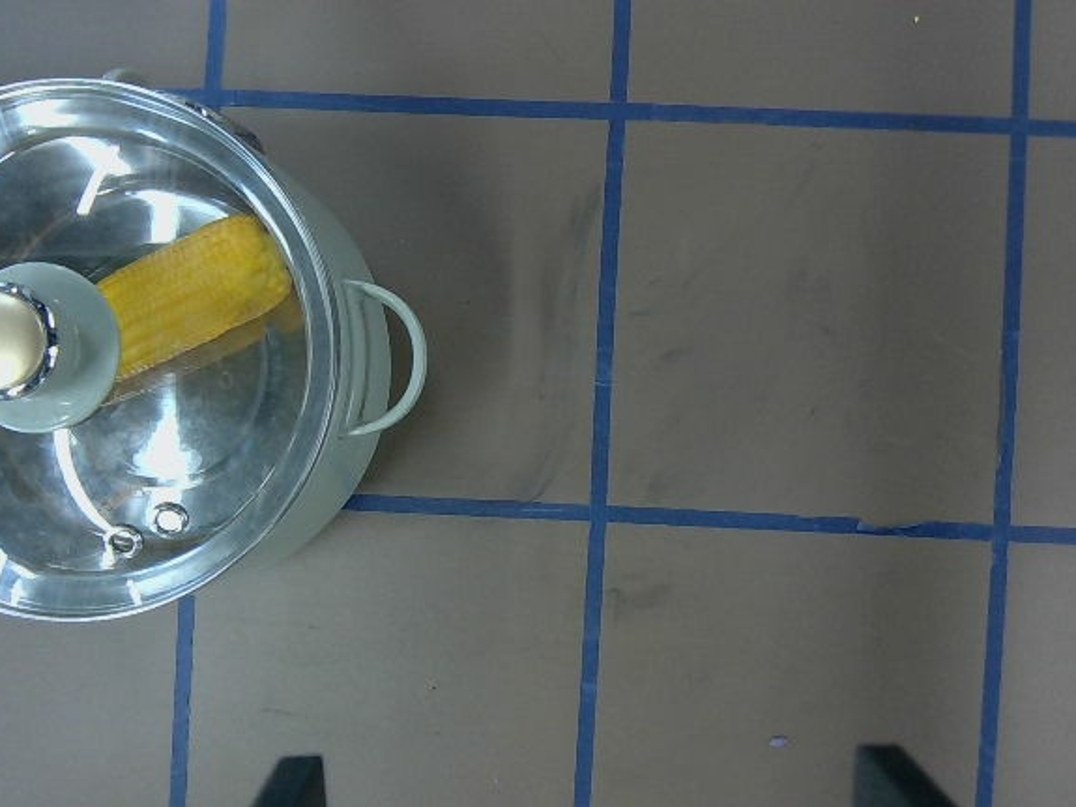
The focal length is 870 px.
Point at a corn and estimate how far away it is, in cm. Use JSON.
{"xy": [218, 279], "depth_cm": 42.0}
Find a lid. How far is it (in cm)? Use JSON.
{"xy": [85, 491], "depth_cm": 41.8}
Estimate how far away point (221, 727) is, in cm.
51.6
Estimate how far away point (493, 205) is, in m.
0.508
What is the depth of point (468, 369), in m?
0.510
